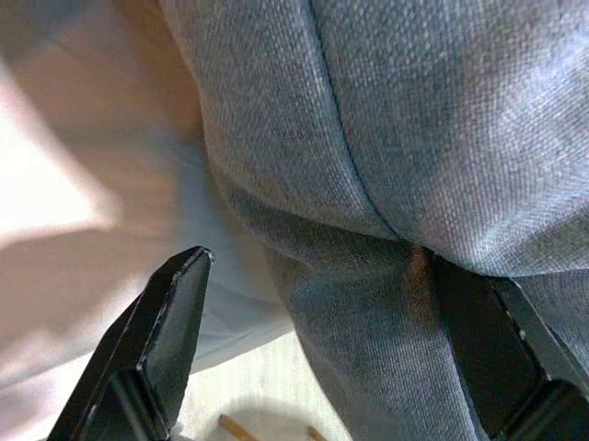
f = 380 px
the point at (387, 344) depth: 10.3 cm
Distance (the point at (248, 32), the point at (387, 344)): 8.3 cm
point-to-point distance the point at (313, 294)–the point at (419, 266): 3.1 cm
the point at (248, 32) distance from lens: 6.2 cm
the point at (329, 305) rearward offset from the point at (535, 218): 3.8 cm
